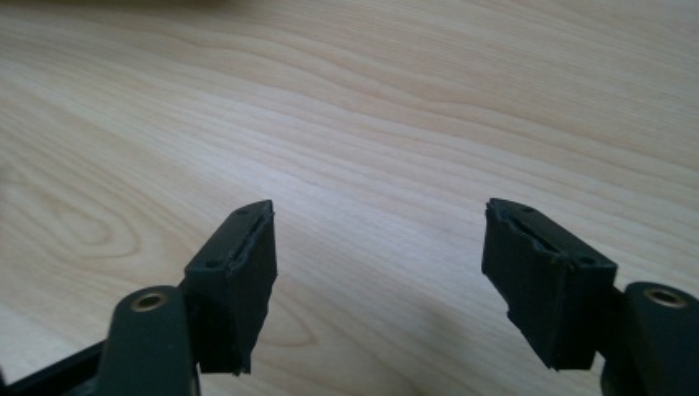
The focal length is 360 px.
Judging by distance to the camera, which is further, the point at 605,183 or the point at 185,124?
the point at 185,124

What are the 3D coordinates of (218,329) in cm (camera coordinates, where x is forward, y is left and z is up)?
(6.8, 2.5, -2.5)

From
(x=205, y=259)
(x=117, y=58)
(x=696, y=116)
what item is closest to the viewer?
(x=205, y=259)

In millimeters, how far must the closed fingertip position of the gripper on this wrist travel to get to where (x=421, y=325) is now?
40

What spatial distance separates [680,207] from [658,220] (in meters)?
0.013

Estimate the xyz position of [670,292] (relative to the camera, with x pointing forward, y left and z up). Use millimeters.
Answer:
(62, -56, -17)

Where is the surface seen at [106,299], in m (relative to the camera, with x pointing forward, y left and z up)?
(0.126, 0.086, -0.036)

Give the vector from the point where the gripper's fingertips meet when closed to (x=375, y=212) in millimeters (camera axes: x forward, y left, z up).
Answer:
(31, -2, 1)

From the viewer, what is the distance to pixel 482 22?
0.207 metres

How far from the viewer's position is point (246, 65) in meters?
0.191

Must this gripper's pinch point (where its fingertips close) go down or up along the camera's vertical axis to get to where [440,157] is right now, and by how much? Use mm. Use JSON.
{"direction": "up", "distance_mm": 24}

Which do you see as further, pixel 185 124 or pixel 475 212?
pixel 185 124

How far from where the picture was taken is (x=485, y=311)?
0.122 metres

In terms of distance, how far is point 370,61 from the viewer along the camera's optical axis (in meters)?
0.191

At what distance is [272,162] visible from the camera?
0.157 m

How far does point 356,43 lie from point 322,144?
0.074 meters

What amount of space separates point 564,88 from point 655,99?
0.042m

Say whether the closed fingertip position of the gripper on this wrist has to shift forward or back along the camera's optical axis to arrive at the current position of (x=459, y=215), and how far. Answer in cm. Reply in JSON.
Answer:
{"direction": "forward", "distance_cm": 2.9}

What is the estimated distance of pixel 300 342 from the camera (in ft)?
0.387

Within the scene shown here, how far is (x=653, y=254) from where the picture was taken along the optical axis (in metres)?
0.132

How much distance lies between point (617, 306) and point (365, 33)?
18.3 centimetres

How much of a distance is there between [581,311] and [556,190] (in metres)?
0.094

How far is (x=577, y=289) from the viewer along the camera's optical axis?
65mm

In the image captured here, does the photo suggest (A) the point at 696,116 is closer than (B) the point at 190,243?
No

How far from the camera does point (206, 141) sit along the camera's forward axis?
0.538 feet

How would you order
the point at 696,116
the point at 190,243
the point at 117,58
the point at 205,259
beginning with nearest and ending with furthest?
the point at 205,259 < the point at 190,243 < the point at 696,116 < the point at 117,58

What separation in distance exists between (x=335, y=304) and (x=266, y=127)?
0.089 metres
